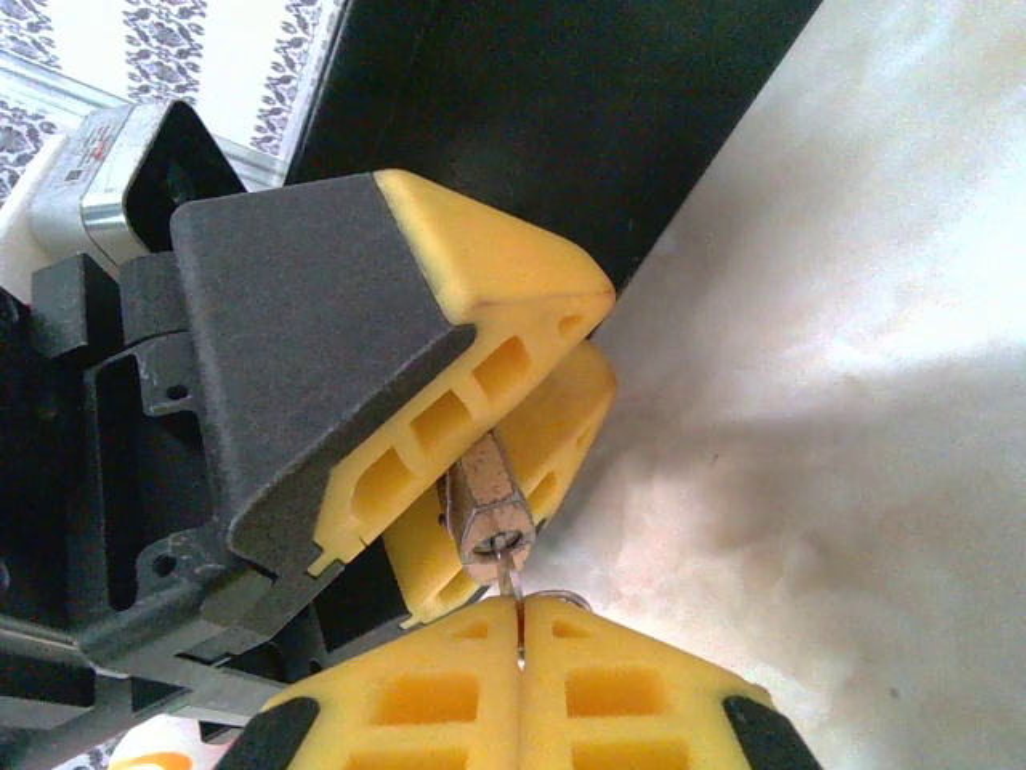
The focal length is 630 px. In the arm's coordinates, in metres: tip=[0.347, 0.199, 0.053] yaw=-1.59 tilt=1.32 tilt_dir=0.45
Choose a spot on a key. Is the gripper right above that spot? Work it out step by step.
Key: at (517, 581)
Where the gripper would land: (517, 630)
Error right in the image ≈ -0.005 m
Error up in the image ≈ 0.009 m
Image right, in the arm's axes = (cos(yaw), sin(yaw)) = (cos(-1.59), sin(-1.59)) = (-0.019, -1.000)
Image up, in the arm's axes = (-sin(yaw), cos(yaw)) = (1.000, -0.019)
Move = error right × image right + error up × image up = -0.005 × (-0.019, -1.000) + 0.009 × (1.000, -0.019) = (0.009, 0.005) m
Goal = tip + move = (0.347, 0.199) + (0.009, 0.005) = (0.356, 0.204) m
Length of the move = √(0.009² + 0.005²) = 0.010 m
Lined up (within 0.02 m)? 0.010 < 0.02, so yes
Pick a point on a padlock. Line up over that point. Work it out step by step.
Padlock: at (484, 506)
Where the gripper would land: (517, 630)
Error right in the image ≈ 0.007 m (measured in the arm's xy plane; from this camera angle, the point appears left of the landing spot)
Error up in the image ≈ 0.015 m
Image right, in the arm's axes = (cos(yaw), sin(yaw)) = (cos(-1.59), sin(-1.59)) = (-0.019, -1.000)
Image up, in the arm's axes = (-sin(yaw), cos(yaw)) = (1.000, -0.019)
Move = error right × image right + error up × image up = 0.007 × (-0.019, -1.000) + 0.015 × (1.000, -0.019) = (0.015, -0.007) m
Goal = tip + move = (0.347, 0.199) + (0.015, -0.007) = (0.362, 0.192) m
Length of the move = √(0.015² + (-0.007)²) = 0.017 m
Lined up before moving (within 0.02 m)? 0.017 < 0.02, so yes
